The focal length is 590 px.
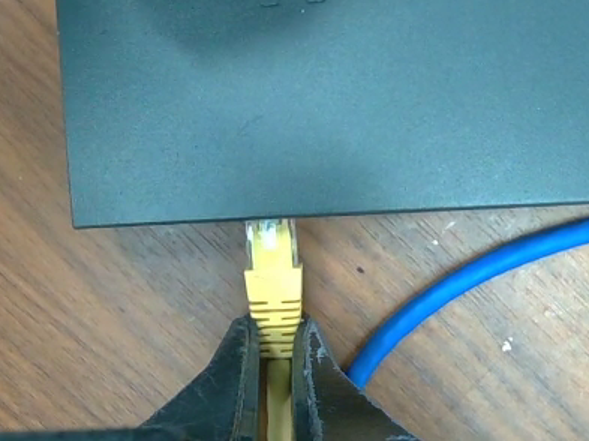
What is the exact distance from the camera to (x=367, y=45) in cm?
12.8

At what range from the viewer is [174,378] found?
6.02 inches

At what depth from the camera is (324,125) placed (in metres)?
0.129

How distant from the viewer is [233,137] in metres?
0.129

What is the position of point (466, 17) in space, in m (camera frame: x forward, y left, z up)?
(0.128, -0.036, 0.043)

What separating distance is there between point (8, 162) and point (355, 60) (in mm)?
94

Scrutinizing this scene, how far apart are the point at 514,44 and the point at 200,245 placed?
0.087 m

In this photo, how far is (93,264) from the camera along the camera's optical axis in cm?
15.4

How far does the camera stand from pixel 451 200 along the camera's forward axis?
5.07 inches

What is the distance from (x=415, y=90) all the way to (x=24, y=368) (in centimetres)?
12.3

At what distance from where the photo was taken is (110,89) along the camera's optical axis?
130mm

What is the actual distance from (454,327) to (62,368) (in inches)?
4.10

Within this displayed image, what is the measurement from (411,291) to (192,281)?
0.056 m

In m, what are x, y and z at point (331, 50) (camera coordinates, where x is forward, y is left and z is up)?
(0.128, -0.008, 0.036)

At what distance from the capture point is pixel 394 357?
5.87 inches

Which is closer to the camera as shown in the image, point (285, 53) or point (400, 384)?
point (285, 53)

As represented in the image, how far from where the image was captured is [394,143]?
12.9cm

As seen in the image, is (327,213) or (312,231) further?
(312,231)

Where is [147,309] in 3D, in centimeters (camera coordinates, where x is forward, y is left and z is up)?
(15.3, 3.9, -2.3)

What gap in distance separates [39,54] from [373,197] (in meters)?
0.095

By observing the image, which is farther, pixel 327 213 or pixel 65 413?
pixel 65 413
